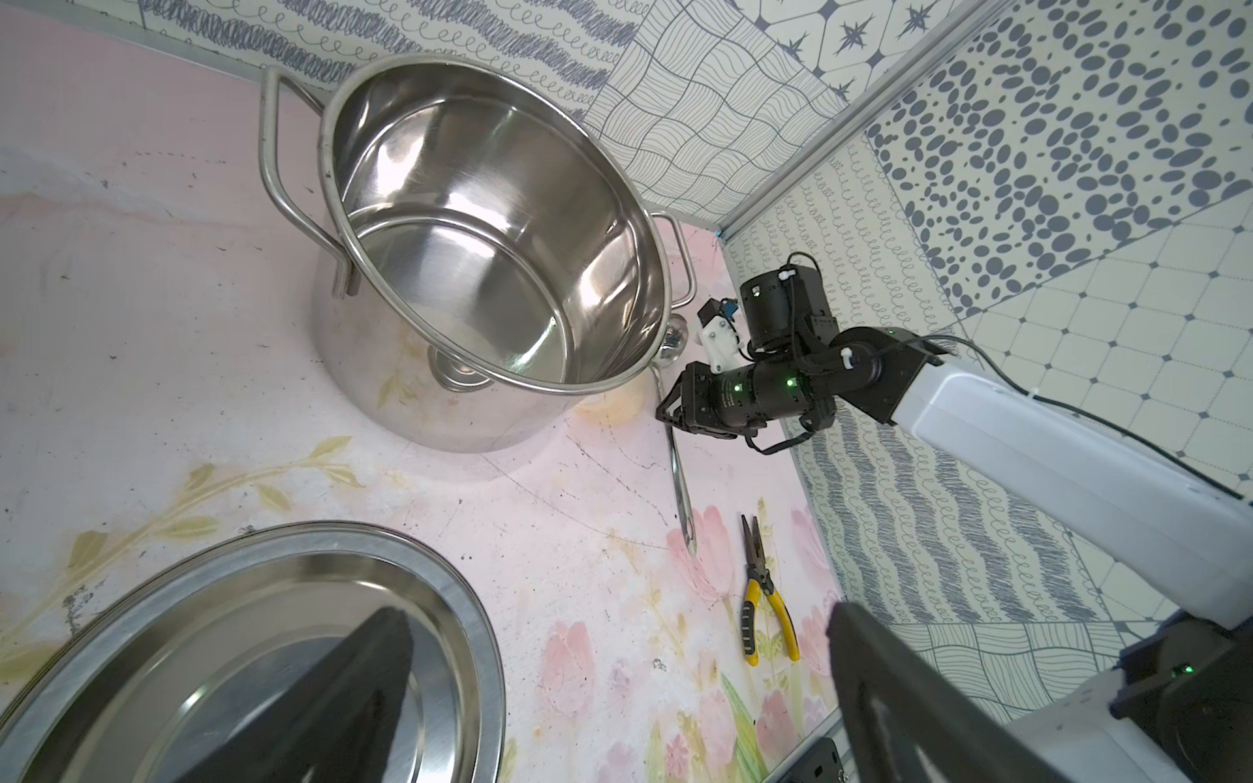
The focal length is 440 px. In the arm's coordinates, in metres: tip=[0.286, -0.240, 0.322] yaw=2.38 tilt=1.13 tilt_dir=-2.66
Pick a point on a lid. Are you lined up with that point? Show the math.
Lid: pixel (180, 664)
Spot straight below the gripper: (377, 661)
Offset right in the picture ≈ -0.104 m
Offset up in the picture ≈ -0.002 m
Picture right, in the arm's axes = (cos(yaw), sin(yaw)) = (cos(2.38), sin(2.38)) = (-0.724, 0.690)
Picture up, in the arm's axes = (-sin(yaw), cos(yaw)) = (-0.690, -0.724)
Move = offset right × picture right + offset up × picture up = -0.104 × (-0.724, 0.690) + (-0.002) × (-0.690, -0.724) = (0.077, -0.070) m
New position = tip + move = (0.286, -0.240) + (0.077, -0.070) = (0.363, -0.310) m
Distance to move = √(0.077² + (-0.070)²) = 0.104 m
Lined up (within 0.02 m)? 0.104 ≥ 0.02, so no
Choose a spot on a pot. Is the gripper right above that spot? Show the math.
Pot: pixel (493, 303)
Spot straight below the gripper: (377, 661)
Offset right in the picture ≈ 0.031 m
Offset up in the picture ≈ 0.313 m
Picture right, in the arm's axes = (cos(yaw), sin(yaw)) = (cos(2.38), sin(2.38)) = (-0.724, 0.690)
Picture up, in the arm's axes = (-sin(yaw), cos(yaw)) = (-0.690, -0.724)
Move = offset right × picture right + offset up × picture up = 0.031 × (-0.724, 0.690) + 0.313 × (-0.690, -0.724) = (-0.238, -0.205) m
New position = tip + move = (0.286, -0.240) + (-0.238, -0.205) = (0.048, -0.445) m
Distance to move = √((-0.238)² + (-0.205)²) = 0.314 m
Lined up (within 0.02 m)? 0.314 ≥ 0.02, so no
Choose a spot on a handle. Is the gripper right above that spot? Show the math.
Handle: pixel (346, 284)
Spot straight below the gripper: (377, 661)
Offset right in the picture ≈ -0.086 m
Offset up in the picture ≈ 0.179 m
Picture right, in the arm's axes = (cos(yaw), sin(yaw)) = (cos(2.38), sin(2.38)) = (-0.724, 0.690)
Picture up, in the arm's axes = (-sin(yaw), cos(yaw)) = (-0.690, -0.724)
Move = offset right × picture right + offset up × picture up = -0.086 × (-0.724, 0.690) + 0.179 × (-0.690, -0.724) = (-0.061, -0.189) m
New position = tip + move = (0.286, -0.240) + (-0.061, -0.189) = (0.225, -0.429) m
Distance to move = √((-0.061)² + (-0.189)²) = 0.199 m
Lined up (within 0.02 m)? 0.199 ≥ 0.02, so no
